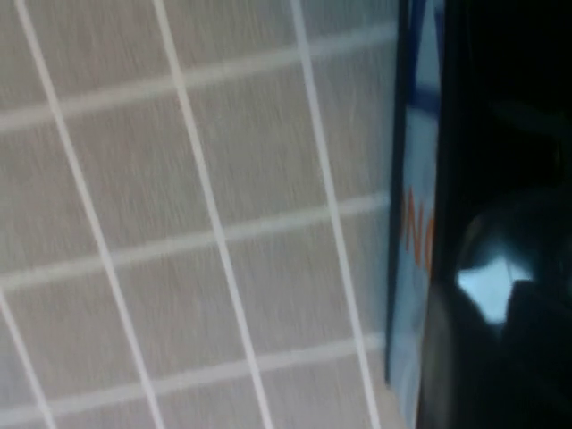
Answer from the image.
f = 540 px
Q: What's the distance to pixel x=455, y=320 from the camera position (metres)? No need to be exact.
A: Around 0.09 m.
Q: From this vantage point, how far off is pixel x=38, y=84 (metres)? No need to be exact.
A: 0.17 m from the camera.
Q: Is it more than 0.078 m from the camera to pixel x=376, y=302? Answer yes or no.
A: Yes.
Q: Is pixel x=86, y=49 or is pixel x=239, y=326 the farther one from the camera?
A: Pixel x=239, y=326.
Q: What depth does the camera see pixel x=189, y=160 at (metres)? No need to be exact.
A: Pixel x=189, y=160 sits about 0.18 m away.
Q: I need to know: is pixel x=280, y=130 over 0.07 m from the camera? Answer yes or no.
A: Yes.
